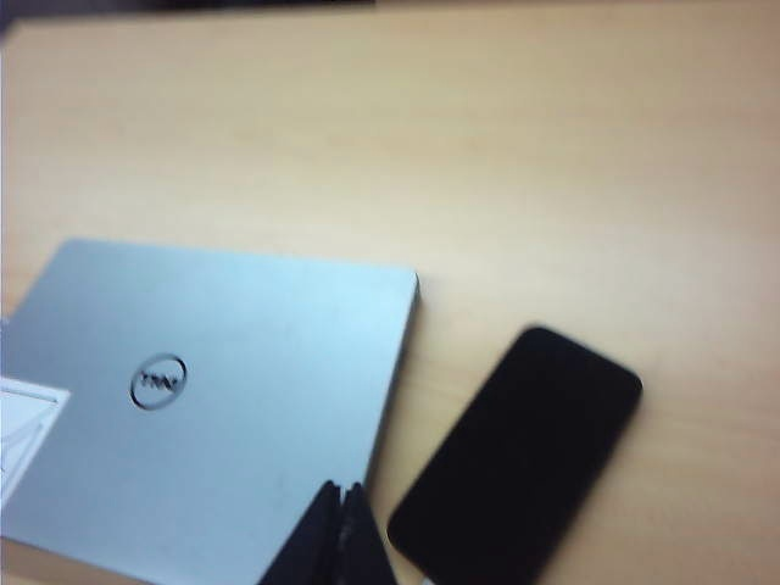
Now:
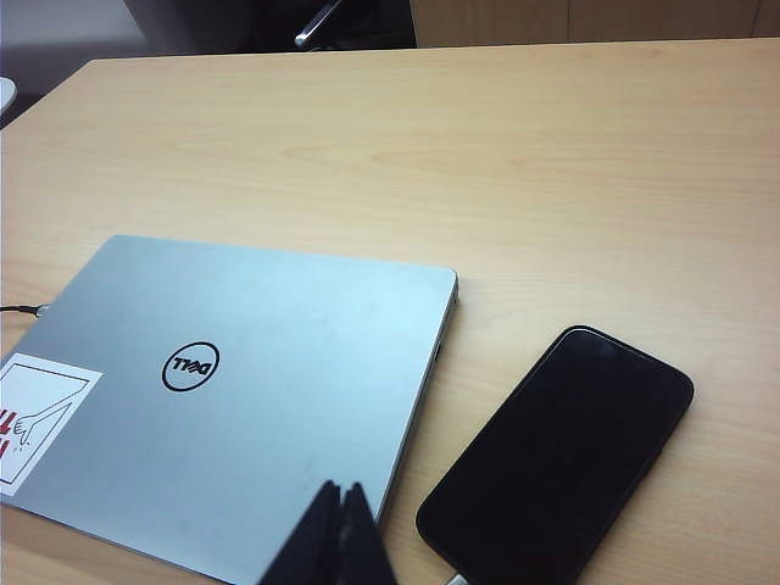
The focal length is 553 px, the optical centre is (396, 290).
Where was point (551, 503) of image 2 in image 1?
[511, 507]
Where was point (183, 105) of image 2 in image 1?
[126, 83]
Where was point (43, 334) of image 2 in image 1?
[6, 353]
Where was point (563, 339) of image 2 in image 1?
[521, 340]
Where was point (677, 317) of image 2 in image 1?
[628, 312]
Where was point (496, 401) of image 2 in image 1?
[459, 404]
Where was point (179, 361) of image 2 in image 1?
[147, 377]
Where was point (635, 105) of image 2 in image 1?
[592, 80]
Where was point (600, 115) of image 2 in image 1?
[557, 91]
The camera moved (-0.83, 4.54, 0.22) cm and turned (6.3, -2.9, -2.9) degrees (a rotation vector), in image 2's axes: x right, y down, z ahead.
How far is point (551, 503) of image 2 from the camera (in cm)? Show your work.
Same point in image 1: (511, 507)
Lens distortion: small
Corrected for the turn = (511, 507) rotated by (-6.3, 2.9, 2.9) degrees = (534, 591)
Shift in y = 591 - 503 = 88 px
Pixels from centre = 591 - 290 = 301 px
Depth = (focal length · move down - pixels from centre · move ahead) / shift = (553 · 4.54 - 301 · 0.22) / 88 = (2510.62 - 66.22) / 88 = 2444.4 / 88 = 27.8 cm
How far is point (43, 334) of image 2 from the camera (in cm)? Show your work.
Same point in image 1: (6, 353)
Lens distortion: small
Corrected for the turn = (6, 353) rotated by (-6.3, 2.9, 2.9) degrees = (36, 393)
Shift in y = 393 - 334 = 59 px
Pixels from centre = 393 - 290 = 103 px
Depth = (focal length · move down - pixels from centre · move ahead) / shift = (553 · 4.54 - 103 · 0.22) / 59 = (2510.62 - 22.66) / 59 = 2487.96 / 59 = 42.2 cm
